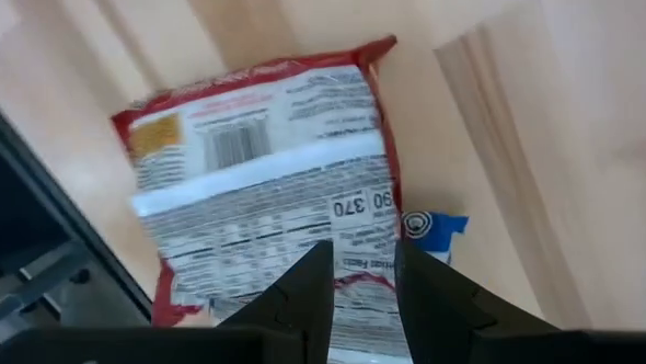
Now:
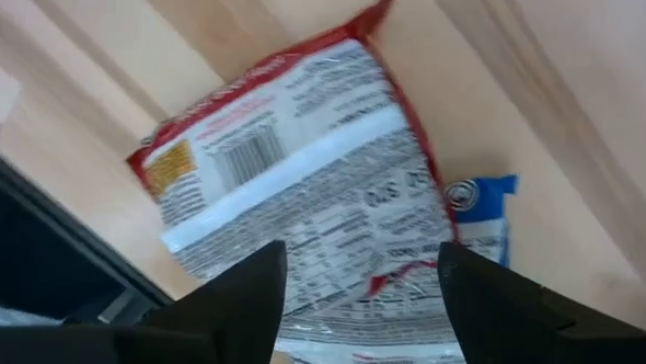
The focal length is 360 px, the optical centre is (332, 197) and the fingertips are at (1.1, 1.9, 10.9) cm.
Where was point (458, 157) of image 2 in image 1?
[420, 190]
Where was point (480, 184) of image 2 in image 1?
[433, 218]
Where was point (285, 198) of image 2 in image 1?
[261, 191]
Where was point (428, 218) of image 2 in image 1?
[384, 237]
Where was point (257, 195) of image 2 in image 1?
[236, 182]
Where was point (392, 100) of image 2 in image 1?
[376, 126]
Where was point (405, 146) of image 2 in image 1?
[378, 170]
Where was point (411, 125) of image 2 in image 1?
[387, 153]
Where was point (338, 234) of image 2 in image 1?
[302, 233]
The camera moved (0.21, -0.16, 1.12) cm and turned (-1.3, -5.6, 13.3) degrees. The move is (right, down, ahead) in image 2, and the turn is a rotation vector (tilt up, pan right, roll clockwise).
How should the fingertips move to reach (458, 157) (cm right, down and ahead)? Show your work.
In image 1: (420, 190)
Lens distortion: small
Corrected for the turn = (420, 190) rotated by (1.3, 5.6, -13.3) degrees = (453, 157)
Shift in x = 453 - 458 = -5 px, too small to triangulate
Depth: about 14.2 cm
Right of the camera = (x - centre x) * depth / focal length = (458 - 332) * 14.2 / 360 = 5.0 cm
Down from the camera = (y - centre y) * depth / focal length = (157 - 197) * 14.2 / 360 = -1.6 cm
Offset = (right, down, depth) - fingertips = (5.0, -1.6, 14.2) - (1.1, 1.9, 10.9) = (3.9, -3.5, 3.3) cm
Is that point where the fingertips would close? no
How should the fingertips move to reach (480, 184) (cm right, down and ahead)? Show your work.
In image 1: (433, 218)
Lens distortion: small
Corrected for the turn = (433, 218) rotated by (1.3, 5.6, -13.3) degrees = (473, 182)
Shift in x = 473 - 480 = -7 px, too small to triangulate
Depth: about 12.4 cm
Right of the camera = (x - centre x) * depth / focal length = (480 - 332) * 12.4 / 360 = 5.1 cm
Down from the camera = (y - centre y) * depth / focal length = (184 - 197) * 12.4 / 360 = -0.4 cm
Offset = (right, down, depth) - fingertips = (5.1, -0.4, 12.4) - (1.1, 1.9, 10.9) = (4.0, -2.3, 1.5) cm
Is that point where the fingertips would close? no
